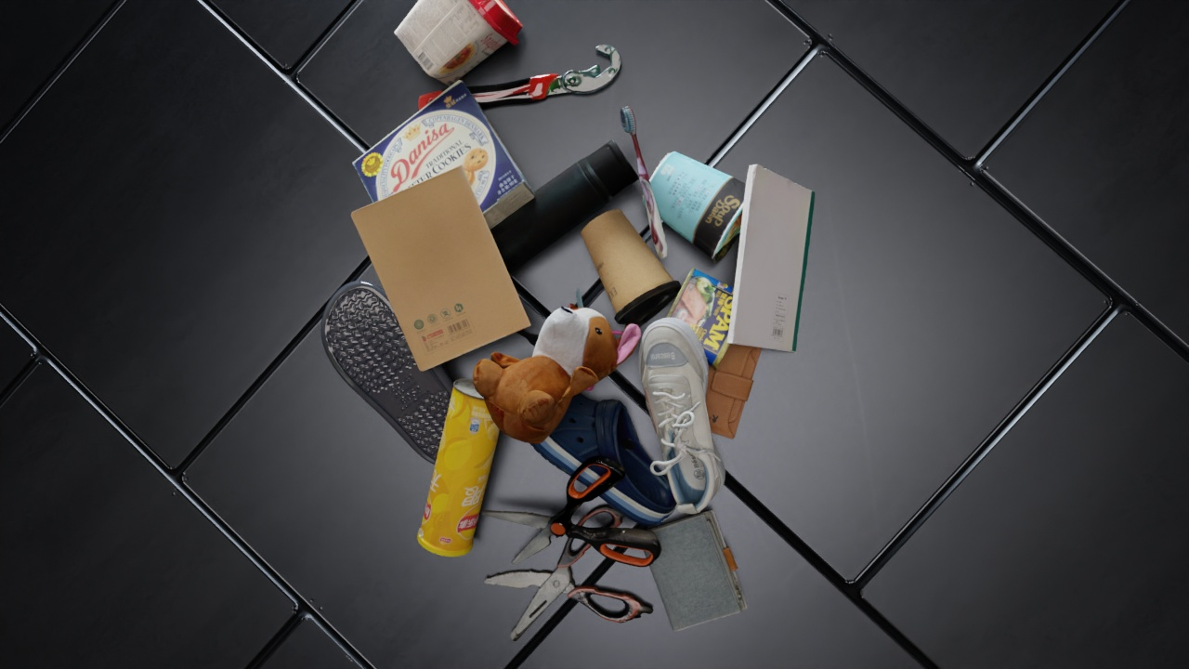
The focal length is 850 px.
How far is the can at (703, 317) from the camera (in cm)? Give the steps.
Opposite edges: (693, 269), (715, 365)
Actual size parallel to the image plane ≈ 12.2 cm
Apparent size = √((715 − 693)² + (365 − 269)²) = 98 px
Depth = focal length × actual size ÷ apparent size = 850 × 12.2 ÷ 98 = 105.8 cm
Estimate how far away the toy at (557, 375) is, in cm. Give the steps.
Opposite edges: (495, 424), (603, 315)
Actual size parallel to the image plane ≈ 17.8 cm
Apparent size = √((603 − 495)² + (424 − 315)²) = 153 px
Depth = focal length × actual size ÷ apparent size = 850 × 17.8 ÷ 153 = 98.9 cm
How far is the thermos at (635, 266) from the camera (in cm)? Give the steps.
Opposite edges: (585, 224), (657, 313)
Actual size parallel to the image plane ≈ 14.3 cm
Apparent size = √((657 − 585)² + (313 − 224)²) = 114 px
Depth = focal length × actual size ÷ apparent size = 850 × 14.3 ÷ 114 = 106.6 cm
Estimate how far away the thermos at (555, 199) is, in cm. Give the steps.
Opposite edges: (498, 249), (626, 158)
Actual size parallel to the image plane ≈ 19.9 cm
Apparent size = √((626 − 498)² + (249 − 158)²) = 157 px
Depth = focal length × actual size ÷ apparent size = 850 × 19.9 ÷ 157 = 107.7 cm
